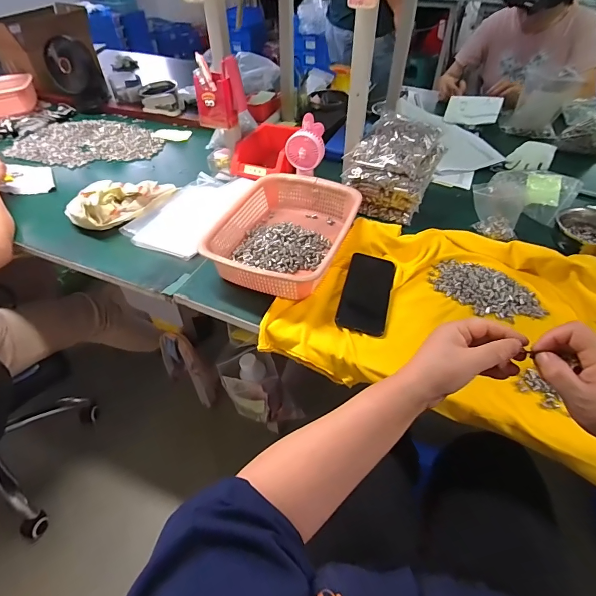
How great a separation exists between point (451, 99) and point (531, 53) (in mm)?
350

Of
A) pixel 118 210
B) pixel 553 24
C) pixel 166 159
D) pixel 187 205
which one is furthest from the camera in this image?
pixel 553 24

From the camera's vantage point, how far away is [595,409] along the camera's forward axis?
1.000ft

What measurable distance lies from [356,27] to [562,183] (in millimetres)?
555

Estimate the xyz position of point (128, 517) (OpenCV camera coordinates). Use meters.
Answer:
(-0.536, 0.695, 1.164)

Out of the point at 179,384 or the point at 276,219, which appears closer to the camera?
the point at 276,219

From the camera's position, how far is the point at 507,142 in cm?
108.6

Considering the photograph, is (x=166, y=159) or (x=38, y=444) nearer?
(x=166, y=159)

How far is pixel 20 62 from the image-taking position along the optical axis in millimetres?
1325

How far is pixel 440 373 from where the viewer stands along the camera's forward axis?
1.131 feet

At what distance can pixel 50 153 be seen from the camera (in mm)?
1010

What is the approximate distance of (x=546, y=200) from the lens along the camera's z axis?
0.792 meters

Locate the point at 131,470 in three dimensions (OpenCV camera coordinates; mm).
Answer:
(-561, 583, 1244)

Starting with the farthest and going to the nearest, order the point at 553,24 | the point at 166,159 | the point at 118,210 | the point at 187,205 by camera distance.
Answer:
the point at 553,24
the point at 166,159
the point at 187,205
the point at 118,210

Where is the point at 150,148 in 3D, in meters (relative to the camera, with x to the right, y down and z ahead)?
(-0.410, -0.414, 1.019)

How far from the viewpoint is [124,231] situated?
0.733 meters

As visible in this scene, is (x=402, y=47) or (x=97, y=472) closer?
(x=402, y=47)

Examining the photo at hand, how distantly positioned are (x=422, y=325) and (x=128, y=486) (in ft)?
3.773

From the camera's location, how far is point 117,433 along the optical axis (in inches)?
49.94

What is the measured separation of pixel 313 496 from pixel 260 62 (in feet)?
4.421

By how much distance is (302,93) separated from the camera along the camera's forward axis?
44.54 inches

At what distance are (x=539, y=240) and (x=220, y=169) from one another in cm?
73.8

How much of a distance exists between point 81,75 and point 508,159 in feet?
4.153
